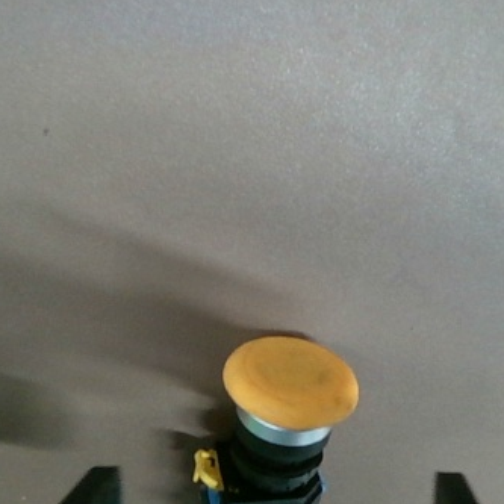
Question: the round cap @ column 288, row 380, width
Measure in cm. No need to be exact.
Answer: 4 centimetres

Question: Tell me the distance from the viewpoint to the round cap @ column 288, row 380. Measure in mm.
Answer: 163 millimetres

